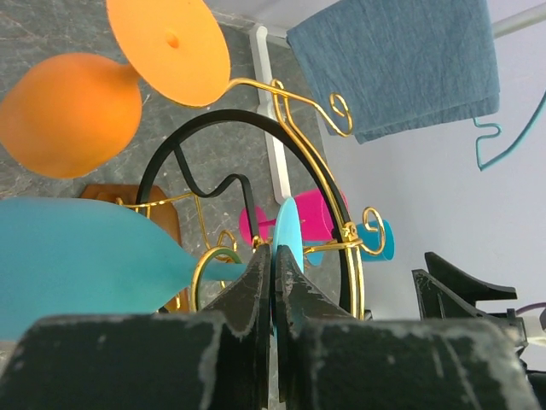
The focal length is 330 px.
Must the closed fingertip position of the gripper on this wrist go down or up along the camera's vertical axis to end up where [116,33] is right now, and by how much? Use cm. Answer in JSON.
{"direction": "up", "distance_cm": 9.6}

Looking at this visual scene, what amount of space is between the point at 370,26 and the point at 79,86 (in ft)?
1.176

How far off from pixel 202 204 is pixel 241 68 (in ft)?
0.957

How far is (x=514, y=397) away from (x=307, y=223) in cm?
45.4

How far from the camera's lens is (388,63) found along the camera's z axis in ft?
1.454

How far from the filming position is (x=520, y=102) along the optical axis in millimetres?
639

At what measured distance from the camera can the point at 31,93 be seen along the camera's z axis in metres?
0.212

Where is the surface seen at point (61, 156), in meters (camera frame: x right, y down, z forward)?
(-0.152, -0.033, 0.231)

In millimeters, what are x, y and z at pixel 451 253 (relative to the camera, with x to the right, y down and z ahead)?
(399, 112, 761)

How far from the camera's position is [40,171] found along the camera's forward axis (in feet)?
0.811

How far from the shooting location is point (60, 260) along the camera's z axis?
6.12 inches

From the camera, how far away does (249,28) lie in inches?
25.93

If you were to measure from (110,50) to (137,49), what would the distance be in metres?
0.331

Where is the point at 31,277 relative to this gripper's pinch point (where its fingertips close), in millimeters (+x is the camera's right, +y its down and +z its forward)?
(-111, 14, 2)

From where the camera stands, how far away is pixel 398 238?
82.4 centimetres

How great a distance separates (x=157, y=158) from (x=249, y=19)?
0.425m

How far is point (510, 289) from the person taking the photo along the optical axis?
17.32 inches

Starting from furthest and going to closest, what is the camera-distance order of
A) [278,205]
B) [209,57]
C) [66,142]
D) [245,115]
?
[278,205] → [245,115] → [66,142] → [209,57]

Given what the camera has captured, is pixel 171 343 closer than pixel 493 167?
Yes

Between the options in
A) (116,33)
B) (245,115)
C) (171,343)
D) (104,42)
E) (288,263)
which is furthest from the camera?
(104,42)

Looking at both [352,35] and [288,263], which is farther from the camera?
[352,35]

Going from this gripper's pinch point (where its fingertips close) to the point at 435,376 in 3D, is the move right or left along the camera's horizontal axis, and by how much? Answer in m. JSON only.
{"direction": "right", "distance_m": 0.017}

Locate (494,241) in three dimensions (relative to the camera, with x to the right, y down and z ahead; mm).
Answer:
(464, 79, 707)

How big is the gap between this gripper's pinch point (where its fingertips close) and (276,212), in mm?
503

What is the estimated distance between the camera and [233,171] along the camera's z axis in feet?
1.876

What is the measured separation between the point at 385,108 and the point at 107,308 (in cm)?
44.2

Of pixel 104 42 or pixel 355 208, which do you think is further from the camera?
pixel 355 208
